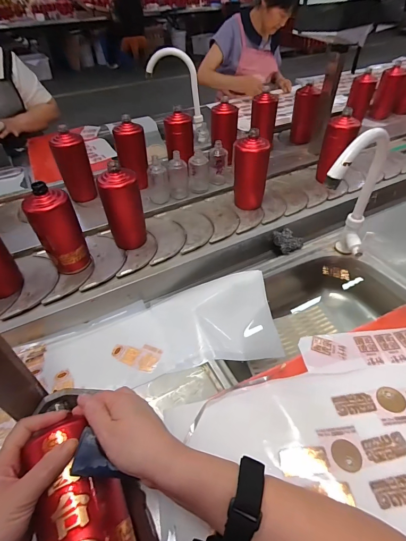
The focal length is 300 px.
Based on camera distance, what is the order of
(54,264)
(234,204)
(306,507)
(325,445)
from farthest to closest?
(234,204) → (54,264) → (325,445) → (306,507)

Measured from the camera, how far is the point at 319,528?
0.818 ft

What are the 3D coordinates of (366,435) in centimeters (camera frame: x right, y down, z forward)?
(22.6, 22.7, 41.7)

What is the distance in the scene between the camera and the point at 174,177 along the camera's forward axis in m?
0.808

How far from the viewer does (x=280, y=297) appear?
0.763m

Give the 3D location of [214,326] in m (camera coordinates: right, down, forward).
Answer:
(0.022, 0.109, 0.592)

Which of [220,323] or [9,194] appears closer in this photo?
[220,323]

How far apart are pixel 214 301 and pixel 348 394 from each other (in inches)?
11.32

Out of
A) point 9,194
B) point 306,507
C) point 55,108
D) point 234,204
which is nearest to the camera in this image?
point 306,507

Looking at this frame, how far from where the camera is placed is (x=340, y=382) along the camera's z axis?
18.48 inches

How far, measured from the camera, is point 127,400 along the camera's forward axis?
0.339m

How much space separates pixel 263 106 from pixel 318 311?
26.47 inches

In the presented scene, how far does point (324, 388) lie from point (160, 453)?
0.293 metres

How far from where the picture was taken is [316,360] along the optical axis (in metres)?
0.502

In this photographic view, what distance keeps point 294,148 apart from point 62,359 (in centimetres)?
90.4

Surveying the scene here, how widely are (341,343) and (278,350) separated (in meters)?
0.116

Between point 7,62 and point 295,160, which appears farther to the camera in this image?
point 7,62

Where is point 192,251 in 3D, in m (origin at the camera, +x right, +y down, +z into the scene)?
(-0.026, -0.044, 0.709)

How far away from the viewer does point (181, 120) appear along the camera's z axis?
2.795 feet

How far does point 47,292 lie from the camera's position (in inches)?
24.57

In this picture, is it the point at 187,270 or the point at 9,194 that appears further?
the point at 9,194

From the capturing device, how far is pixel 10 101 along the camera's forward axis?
1.115 m

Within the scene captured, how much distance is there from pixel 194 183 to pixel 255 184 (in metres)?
0.174
